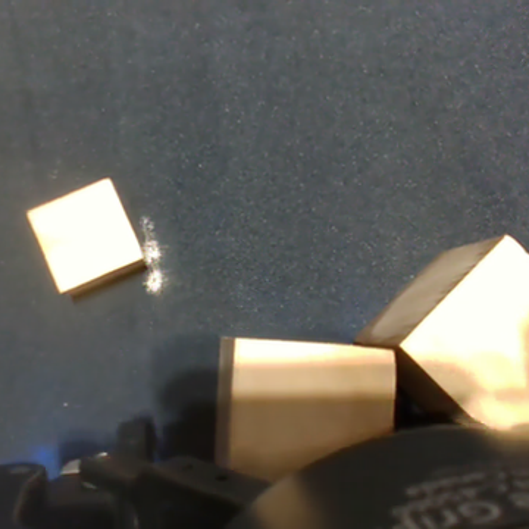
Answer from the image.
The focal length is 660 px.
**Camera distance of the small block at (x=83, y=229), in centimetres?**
22.0cm

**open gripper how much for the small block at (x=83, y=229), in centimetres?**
3.0cm

